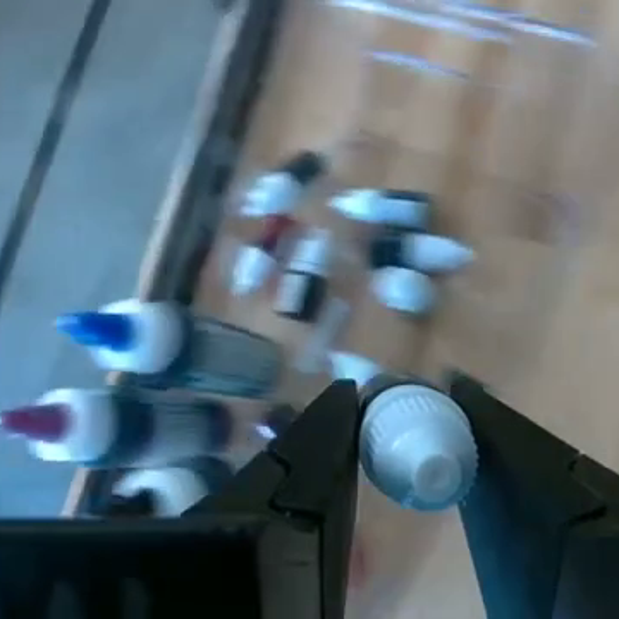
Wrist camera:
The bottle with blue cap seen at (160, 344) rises 0.10 meters from the table.
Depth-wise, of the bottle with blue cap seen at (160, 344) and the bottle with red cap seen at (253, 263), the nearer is the bottle with blue cap.
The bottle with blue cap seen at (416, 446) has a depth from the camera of 0.08 meters.
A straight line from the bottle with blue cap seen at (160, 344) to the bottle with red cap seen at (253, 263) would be 0.11 meters long.
